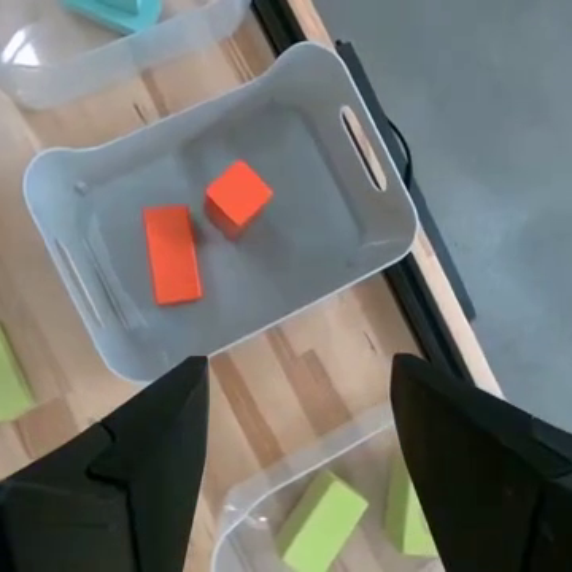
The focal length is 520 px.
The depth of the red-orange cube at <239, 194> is 0.310 m.
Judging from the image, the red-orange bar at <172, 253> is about 0.062 m long.
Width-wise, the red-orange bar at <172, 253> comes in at 0.030 m.
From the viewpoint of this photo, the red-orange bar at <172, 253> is 0.333 m away.
